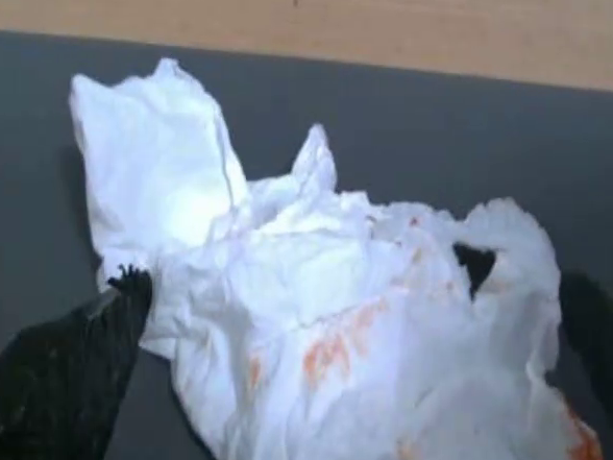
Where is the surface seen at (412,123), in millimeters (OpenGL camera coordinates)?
(35, 26, -168)

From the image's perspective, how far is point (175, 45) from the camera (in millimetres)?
173

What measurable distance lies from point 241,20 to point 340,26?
0.04 meters

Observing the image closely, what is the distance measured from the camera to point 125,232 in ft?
0.41

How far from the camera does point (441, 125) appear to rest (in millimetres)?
170

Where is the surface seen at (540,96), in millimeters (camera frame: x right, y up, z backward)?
(87, 37, -188)

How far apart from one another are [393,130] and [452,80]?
3.6cm

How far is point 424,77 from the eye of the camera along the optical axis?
18.3 centimetres

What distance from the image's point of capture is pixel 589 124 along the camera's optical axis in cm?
18.4

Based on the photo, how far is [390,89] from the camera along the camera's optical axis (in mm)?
176

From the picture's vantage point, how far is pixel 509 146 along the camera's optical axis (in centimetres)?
16.9

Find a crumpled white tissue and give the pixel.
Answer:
(343, 340)

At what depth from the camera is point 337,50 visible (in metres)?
0.18
